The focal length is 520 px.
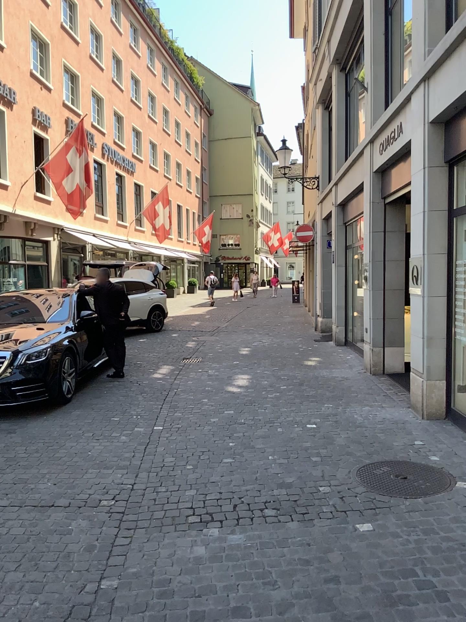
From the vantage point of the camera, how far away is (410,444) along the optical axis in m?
4.64

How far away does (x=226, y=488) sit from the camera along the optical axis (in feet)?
12.6

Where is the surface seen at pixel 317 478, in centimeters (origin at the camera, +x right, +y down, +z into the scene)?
(65, 130, 398)

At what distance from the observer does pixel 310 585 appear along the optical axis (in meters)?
2.63

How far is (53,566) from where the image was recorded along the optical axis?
2871 millimetres

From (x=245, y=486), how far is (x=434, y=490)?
1.36 m

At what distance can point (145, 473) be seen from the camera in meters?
4.14

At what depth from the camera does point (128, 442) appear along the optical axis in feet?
16.0

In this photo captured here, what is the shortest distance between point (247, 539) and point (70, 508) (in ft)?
4.25

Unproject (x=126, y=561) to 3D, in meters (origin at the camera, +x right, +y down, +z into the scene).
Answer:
(-0.61, 1.42, 2.91)

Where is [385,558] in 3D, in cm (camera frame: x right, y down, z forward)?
(84, 137, 285)

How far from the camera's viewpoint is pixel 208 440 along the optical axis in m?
4.92

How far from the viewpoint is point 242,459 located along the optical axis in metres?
4.41

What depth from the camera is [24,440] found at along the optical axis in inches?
193
